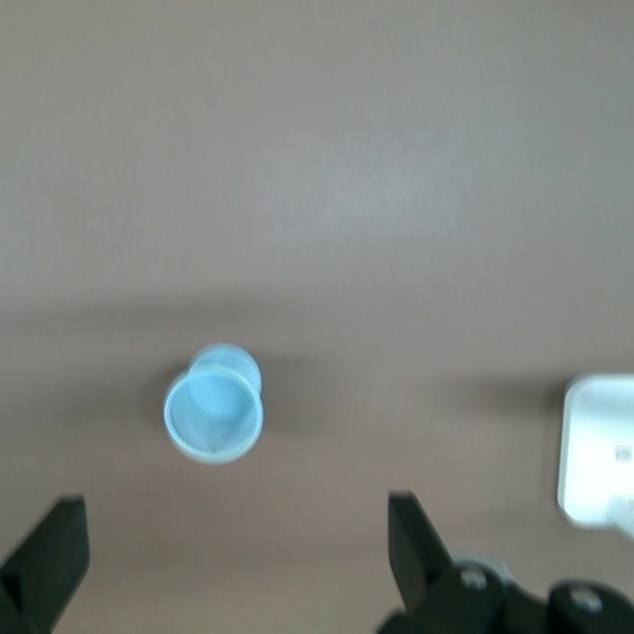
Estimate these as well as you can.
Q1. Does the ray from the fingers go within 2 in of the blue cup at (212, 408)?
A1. no

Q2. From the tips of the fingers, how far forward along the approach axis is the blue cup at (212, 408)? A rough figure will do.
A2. about 15 in

